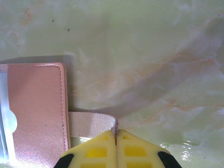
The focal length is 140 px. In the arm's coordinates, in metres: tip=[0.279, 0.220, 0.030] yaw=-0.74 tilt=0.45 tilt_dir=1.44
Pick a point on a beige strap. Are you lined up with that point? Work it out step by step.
Beige strap: at (91, 124)
Spot straight below the gripper: (121, 127)
Offset right in the image ~ -0.025 m
Offset up in the image ~ 0.001 m
Image right, in the arm's axes = (cos(yaw), sin(yaw)) = (cos(-0.74), sin(-0.74)) = (0.738, -0.674)
Image up, in the arm's axes = (-sin(yaw), cos(yaw)) = (0.674, 0.738)
Move = offset right * image right + offset up * image up = -0.025 * (0.738, -0.674) + 0.001 * (0.674, 0.738) = (-0.018, 0.018) m
New position = tip + move = (0.279, 0.220) + (-0.018, 0.018) = (0.261, 0.238) m
Length of the move = sqrt((-0.018)**2 + 0.018**2) = 0.025 m
Lined up (within 0.02 m)? 0.025 >= 0.02, so no
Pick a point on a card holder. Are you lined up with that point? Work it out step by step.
Card holder: at (35, 112)
Spot straight below the gripper: (121, 127)
Offset right in the image ~ -0.076 m
Offset up in the image ~ 0.011 m
Image right, in the arm's axes = (cos(yaw), sin(yaw)) = (cos(-0.74), sin(-0.74)) = (0.738, -0.674)
Image up, in the arm's axes = (-sin(yaw), cos(yaw)) = (0.674, 0.738)
Move = offset right * image right + offset up * image up = -0.076 * (0.738, -0.674) + 0.011 * (0.674, 0.738) = (-0.049, 0.059) m
New position = tip + move = (0.279, 0.220) + (-0.049, 0.059) = (0.230, 0.279) m
Length of the move = sqrt((-0.049)**2 + 0.059**2) = 0.077 m
Lined up (within 0.02 m)? 0.077 >= 0.02, so no
